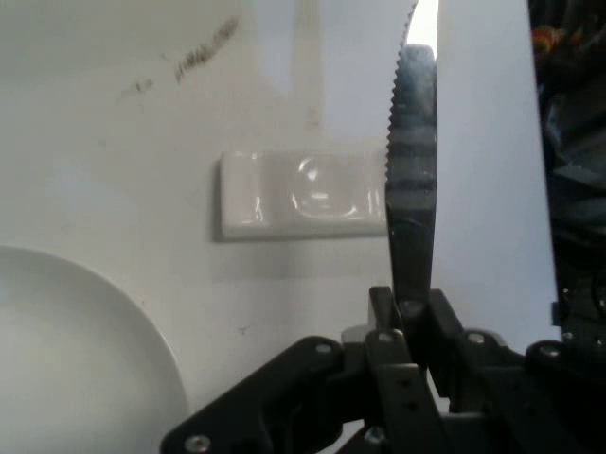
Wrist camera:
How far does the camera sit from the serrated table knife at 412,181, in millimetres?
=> 163mm
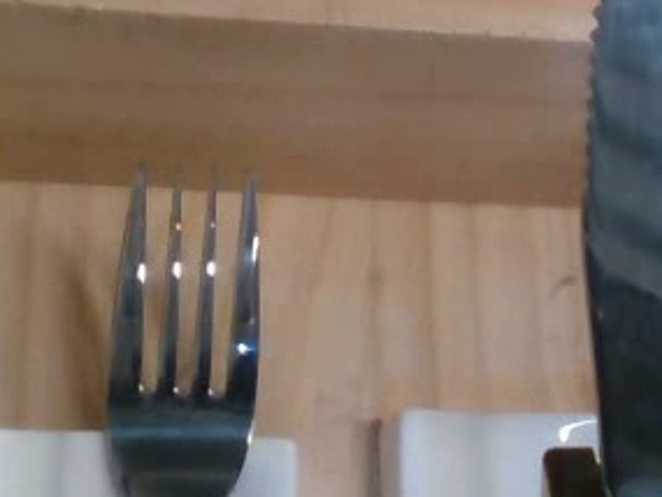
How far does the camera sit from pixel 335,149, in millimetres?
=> 348mm
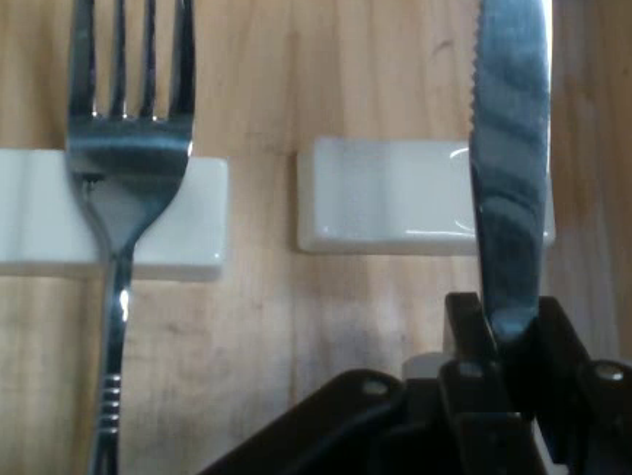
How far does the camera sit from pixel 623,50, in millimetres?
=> 279mm
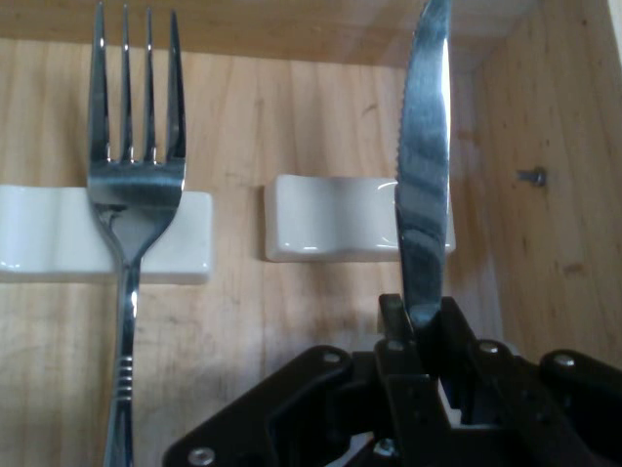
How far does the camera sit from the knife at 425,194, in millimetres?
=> 163mm
